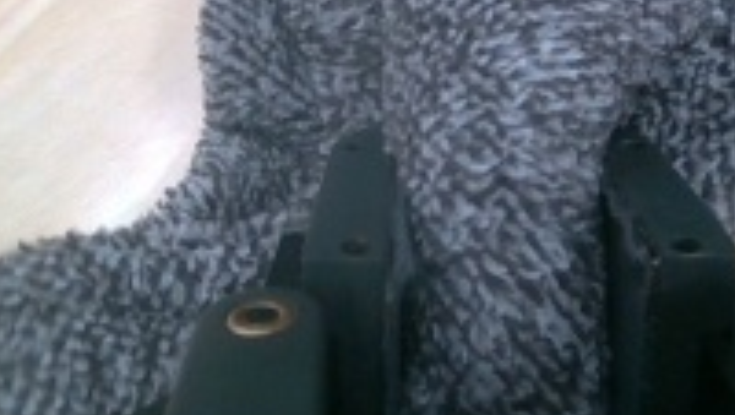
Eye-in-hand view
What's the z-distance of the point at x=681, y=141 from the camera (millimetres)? 96 millimeters
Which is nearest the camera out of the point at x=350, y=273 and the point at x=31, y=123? the point at x=350, y=273
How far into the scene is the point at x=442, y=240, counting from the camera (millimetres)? 85 millimeters
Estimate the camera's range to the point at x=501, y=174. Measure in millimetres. 84 millimeters
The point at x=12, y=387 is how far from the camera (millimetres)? 93 millimeters
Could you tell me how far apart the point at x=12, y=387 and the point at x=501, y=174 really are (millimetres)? 59 millimeters
